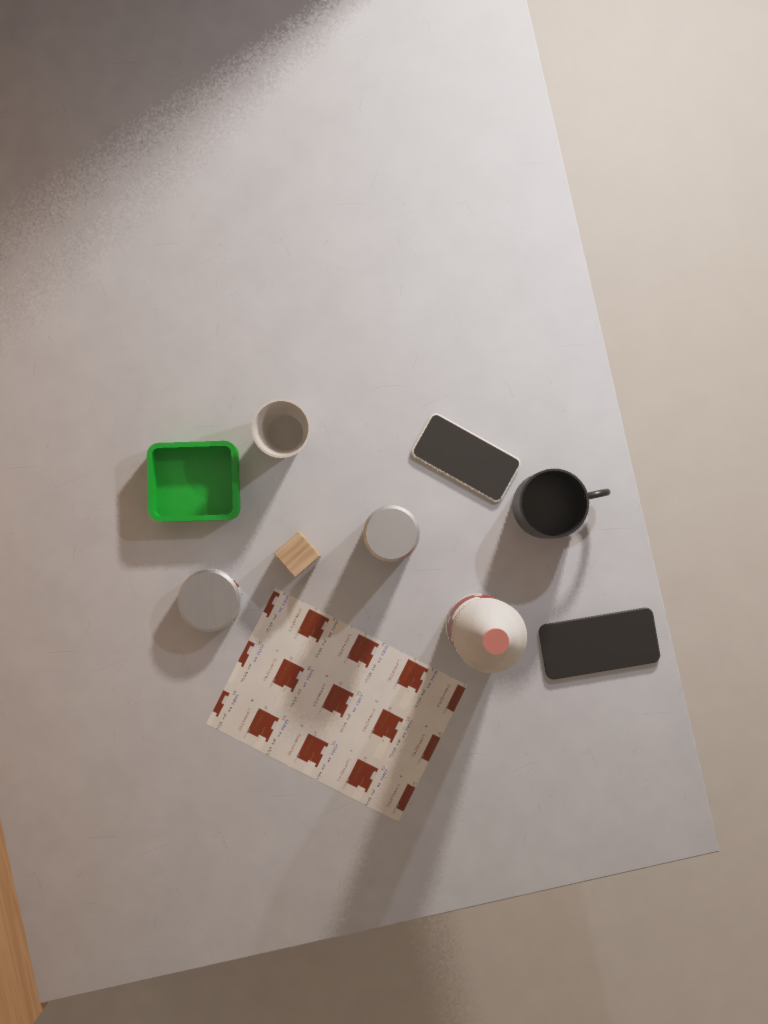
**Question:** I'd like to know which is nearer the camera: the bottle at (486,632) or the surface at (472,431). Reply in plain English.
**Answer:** The bottle at (486,632), it seems.

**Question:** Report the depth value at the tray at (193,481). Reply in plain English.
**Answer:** I'd estimate 1.87 meters.

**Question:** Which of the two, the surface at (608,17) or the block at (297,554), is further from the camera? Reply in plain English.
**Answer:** The surface at (608,17) sits farther back.

